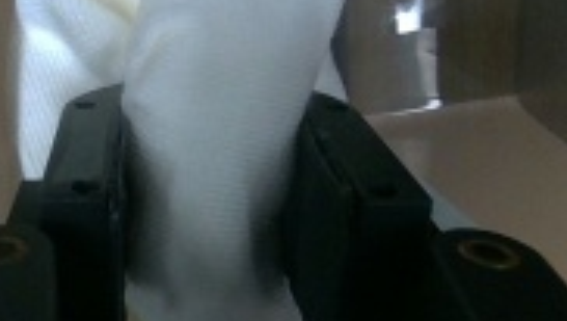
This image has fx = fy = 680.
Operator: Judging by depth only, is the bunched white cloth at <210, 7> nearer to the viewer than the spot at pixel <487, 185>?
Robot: yes
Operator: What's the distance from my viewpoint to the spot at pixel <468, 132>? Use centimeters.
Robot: 18 cm
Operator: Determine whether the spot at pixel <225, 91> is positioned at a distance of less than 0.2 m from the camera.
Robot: yes
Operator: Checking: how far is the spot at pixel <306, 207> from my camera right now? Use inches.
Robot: 4 in
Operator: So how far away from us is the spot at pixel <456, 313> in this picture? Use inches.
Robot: 3 in
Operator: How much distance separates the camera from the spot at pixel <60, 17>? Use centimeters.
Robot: 10 cm
